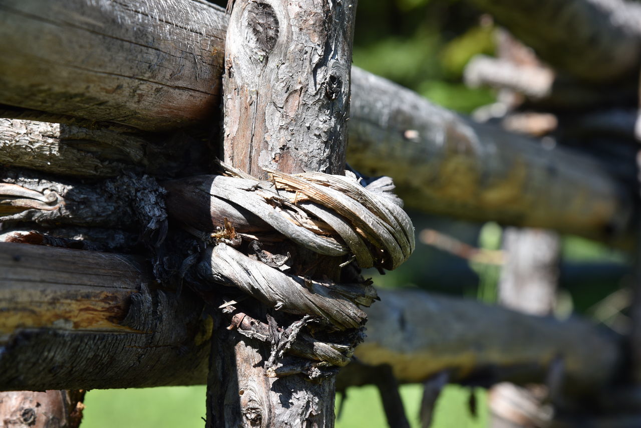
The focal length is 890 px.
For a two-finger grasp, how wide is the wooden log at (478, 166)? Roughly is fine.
3 inches
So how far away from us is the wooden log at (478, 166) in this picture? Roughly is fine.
30 inches
